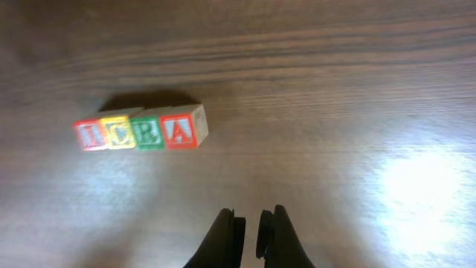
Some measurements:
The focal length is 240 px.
**Planning a pinch grasp on the block located at (x=184, y=126): how wide is it? Use centimetres. Answer in a sentence.**
The estimated width of the block located at (x=184, y=126) is 3.8cm.

**What's the distance to the block located at (x=184, y=126) from the camera position? Use centimetres. Answer in a sentence.**
The range from the camera to the block located at (x=184, y=126) is 20.2cm.

